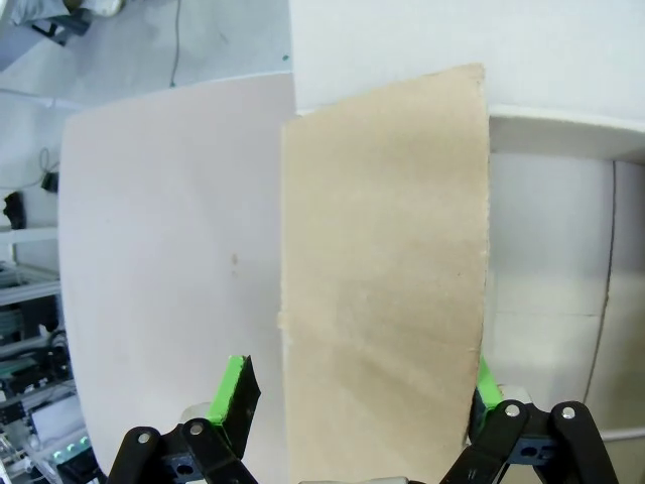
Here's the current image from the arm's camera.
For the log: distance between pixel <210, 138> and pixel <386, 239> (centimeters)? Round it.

25 centimeters

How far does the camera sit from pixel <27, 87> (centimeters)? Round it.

177 centimeters

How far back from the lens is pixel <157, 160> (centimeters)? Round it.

36 centimeters

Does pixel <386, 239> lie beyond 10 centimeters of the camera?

yes

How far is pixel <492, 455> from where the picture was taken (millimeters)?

74 millimeters

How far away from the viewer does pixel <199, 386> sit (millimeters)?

368 millimeters

